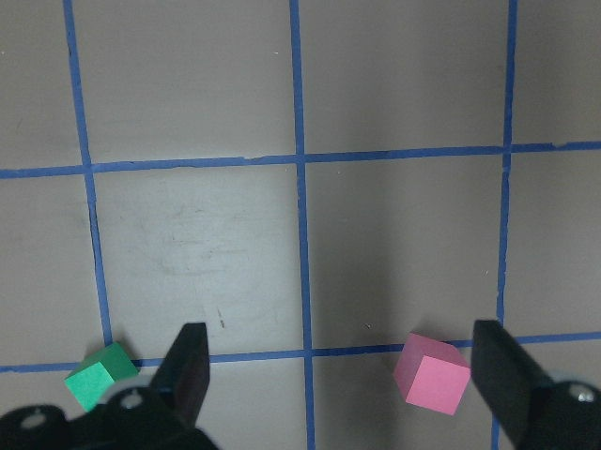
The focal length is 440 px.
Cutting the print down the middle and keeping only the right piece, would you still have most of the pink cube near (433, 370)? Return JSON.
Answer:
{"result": "yes"}
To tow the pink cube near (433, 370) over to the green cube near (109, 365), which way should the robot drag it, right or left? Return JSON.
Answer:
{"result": "left"}
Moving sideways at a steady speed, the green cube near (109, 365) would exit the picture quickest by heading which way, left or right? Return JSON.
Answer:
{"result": "left"}
